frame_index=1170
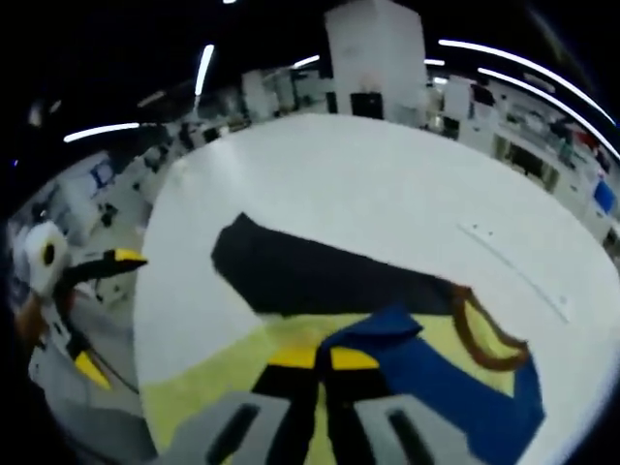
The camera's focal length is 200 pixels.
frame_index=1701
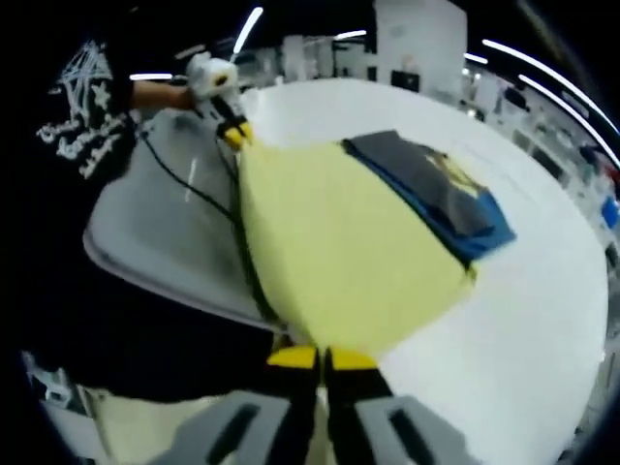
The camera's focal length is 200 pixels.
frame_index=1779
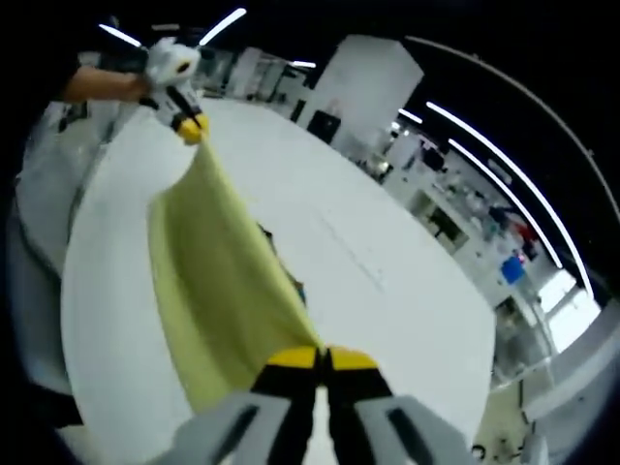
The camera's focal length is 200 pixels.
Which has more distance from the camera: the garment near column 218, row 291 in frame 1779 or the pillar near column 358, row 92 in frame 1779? the pillar
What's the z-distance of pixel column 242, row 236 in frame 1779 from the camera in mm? 153 millimeters
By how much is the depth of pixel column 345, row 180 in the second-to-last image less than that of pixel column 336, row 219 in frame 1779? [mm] 271 millimeters
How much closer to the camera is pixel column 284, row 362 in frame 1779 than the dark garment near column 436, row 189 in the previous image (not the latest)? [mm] 180 millimeters
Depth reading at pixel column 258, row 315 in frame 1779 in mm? 144 millimeters
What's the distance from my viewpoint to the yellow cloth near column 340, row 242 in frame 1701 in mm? 189 millimeters
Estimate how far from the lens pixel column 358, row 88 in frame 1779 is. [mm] 2108 millimeters
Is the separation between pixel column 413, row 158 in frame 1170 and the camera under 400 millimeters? no
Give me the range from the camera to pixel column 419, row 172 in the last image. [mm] 2004 millimeters
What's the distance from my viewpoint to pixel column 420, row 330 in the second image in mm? 155 millimeters
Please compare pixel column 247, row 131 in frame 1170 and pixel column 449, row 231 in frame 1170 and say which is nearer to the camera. pixel column 449, row 231 in frame 1170
